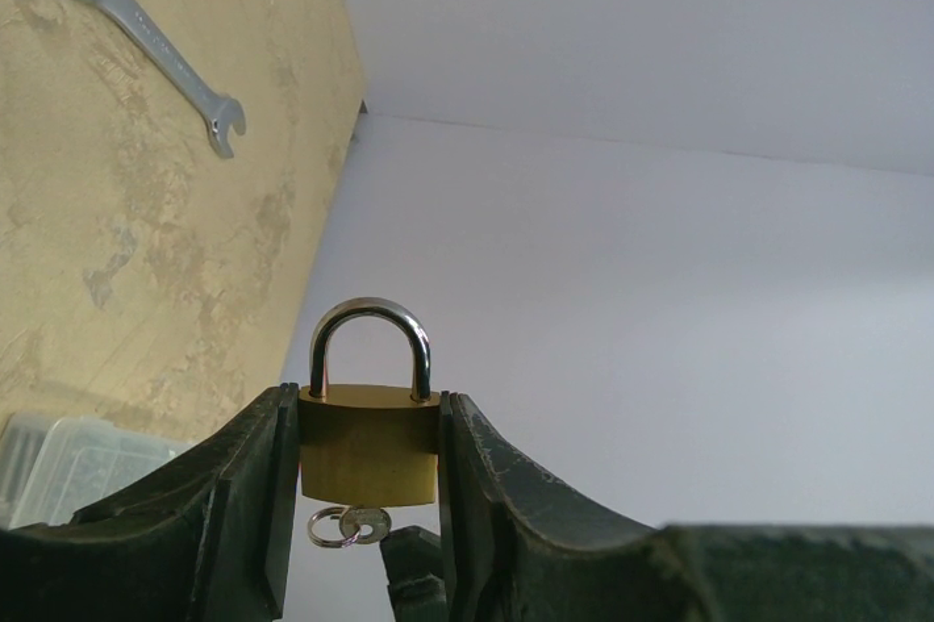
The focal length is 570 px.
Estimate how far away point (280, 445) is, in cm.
11.6
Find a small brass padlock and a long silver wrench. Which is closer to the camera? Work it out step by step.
Small brass padlock: at (366, 424), depth ~ 13.7 cm
Long silver wrench: at (219, 108), depth ~ 45.7 cm
Compare the depths: 13.7 < 45.7
Answer: small brass padlock
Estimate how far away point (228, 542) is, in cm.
7.9
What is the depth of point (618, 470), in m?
0.662
